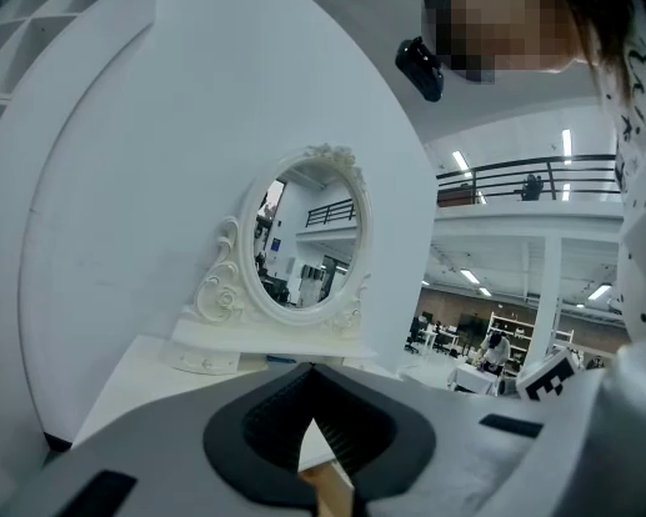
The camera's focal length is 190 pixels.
the surface at 385,137 distance from lens:
907mm
depth at the surface at 450,354:
5273mm
distance camera to the surface at 370,134:
844mm
lens-to-surface at 346,103 distance:
757mm
dist the surface at 385,137 to the surface at 346,103:
278mm
the surface at 224,123 range from camera:
504mm
